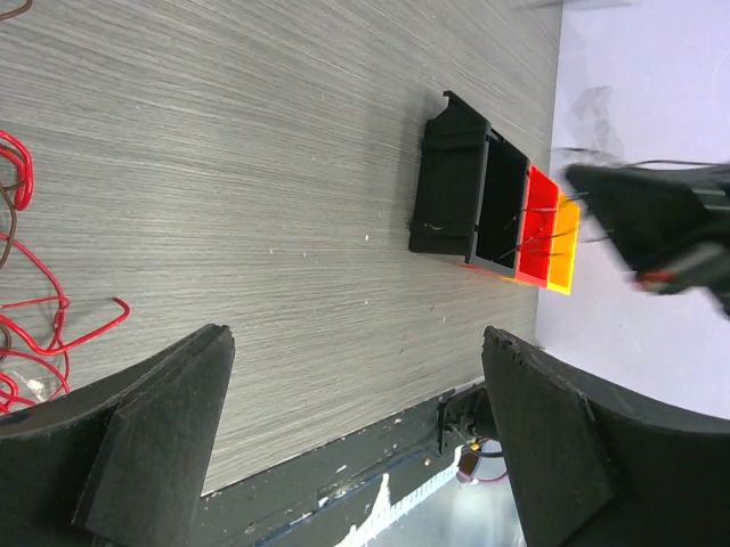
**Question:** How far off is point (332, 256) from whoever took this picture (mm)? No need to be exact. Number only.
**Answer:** 392

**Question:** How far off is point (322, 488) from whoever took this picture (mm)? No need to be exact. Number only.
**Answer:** 410

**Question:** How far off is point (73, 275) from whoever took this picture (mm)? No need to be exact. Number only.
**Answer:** 238

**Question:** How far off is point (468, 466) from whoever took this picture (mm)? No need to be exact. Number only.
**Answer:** 647

